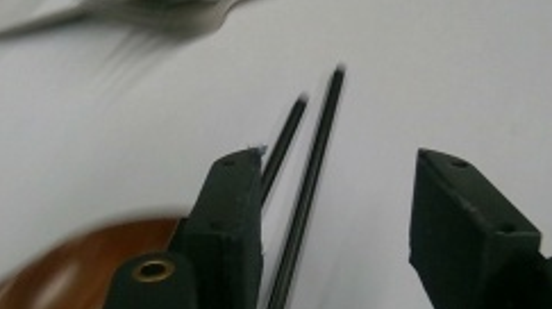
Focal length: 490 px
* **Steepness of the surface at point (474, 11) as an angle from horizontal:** 0 degrees
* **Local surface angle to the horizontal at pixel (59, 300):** 10 degrees
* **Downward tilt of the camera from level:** 57 degrees
